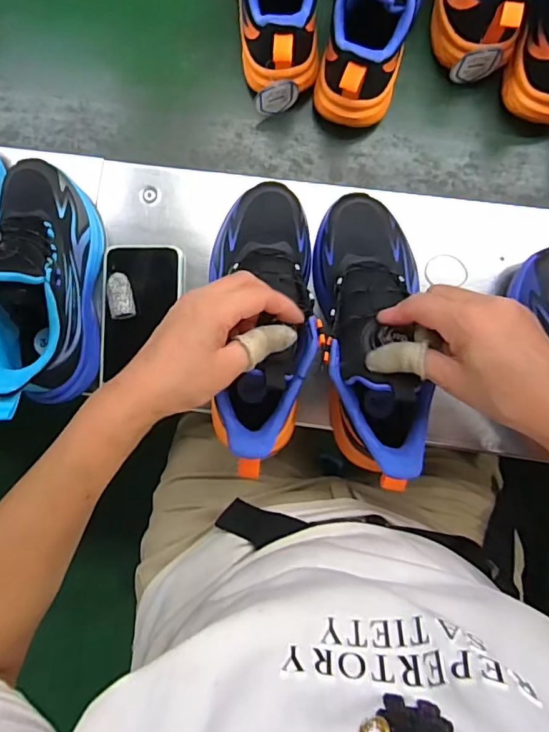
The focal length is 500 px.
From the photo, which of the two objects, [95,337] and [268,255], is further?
[95,337]

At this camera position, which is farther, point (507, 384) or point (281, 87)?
point (281, 87)

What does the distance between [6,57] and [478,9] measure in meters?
0.498

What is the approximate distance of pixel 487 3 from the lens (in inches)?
16.63

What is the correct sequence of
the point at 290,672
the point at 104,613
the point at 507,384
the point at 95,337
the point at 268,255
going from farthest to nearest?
1. the point at 104,613
2. the point at 95,337
3. the point at 268,255
4. the point at 507,384
5. the point at 290,672

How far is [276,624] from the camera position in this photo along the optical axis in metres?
0.270

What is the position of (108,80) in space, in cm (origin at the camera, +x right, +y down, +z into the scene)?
(-18.3, -31.7, 50.5)

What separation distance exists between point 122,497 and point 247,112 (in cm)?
43.2

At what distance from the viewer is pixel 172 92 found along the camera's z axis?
0.508 metres

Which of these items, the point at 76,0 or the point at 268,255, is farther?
the point at 76,0

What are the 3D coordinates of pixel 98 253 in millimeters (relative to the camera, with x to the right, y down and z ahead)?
(-173, -113, 470)

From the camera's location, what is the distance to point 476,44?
457 millimetres

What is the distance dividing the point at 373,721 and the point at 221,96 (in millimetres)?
527

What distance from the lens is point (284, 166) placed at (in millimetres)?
506

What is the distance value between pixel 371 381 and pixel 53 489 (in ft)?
0.717

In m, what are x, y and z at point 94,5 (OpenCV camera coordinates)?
(-0.209, -0.420, 0.518)

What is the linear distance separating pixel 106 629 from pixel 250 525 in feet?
0.655

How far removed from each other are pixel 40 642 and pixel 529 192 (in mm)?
640

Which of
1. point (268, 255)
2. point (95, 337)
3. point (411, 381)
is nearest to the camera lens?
point (411, 381)

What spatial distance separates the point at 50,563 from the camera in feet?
1.025

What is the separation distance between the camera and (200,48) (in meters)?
0.513

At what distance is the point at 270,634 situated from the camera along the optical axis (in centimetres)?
26.6

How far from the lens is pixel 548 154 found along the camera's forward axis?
513mm
